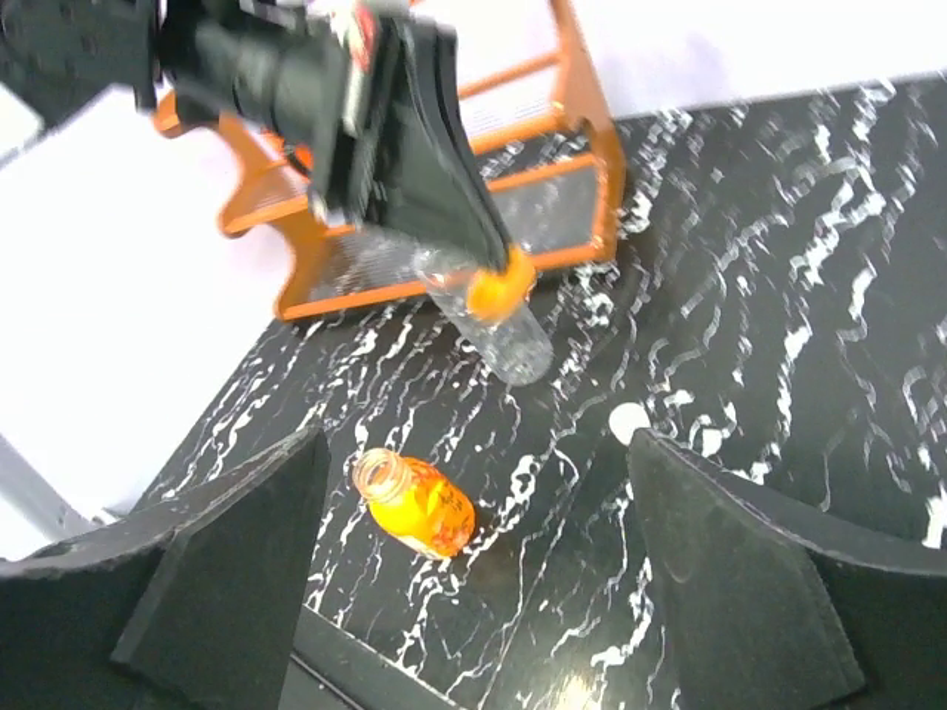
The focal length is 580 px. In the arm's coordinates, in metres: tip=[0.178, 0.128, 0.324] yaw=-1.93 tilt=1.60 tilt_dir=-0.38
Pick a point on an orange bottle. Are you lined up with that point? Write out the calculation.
Orange bottle: at (416, 503)
Going straight down, the gripper lands at: (710, 694)
Gap right in the image ≈ -0.170 m
Gap up in the image ≈ 0.135 m
Image right, in the arm's axes = (cos(yaw), sin(yaw)) = (cos(-1.93), sin(-1.93)) = (-0.352, -0.936)
Image up, in the arm's axes = (-sin(yaw), cos(yaw)) = (0.936, -0.352)
Move = gap right · image right + gap up · image up = -0.170 · (-0.352, -0.936) + 0.135 · (0.936, -0.352) = (0.186, 0.112) m
Goal = tip + move = (0.178, 0.128) + (0.186, 0.112) = (0.364, 0.240) m
Distance to move = √(0.186² + 0.112²) = 0.217 m
Lined up (within 0.02 m)? 0.217 ≥ 0.02, so no
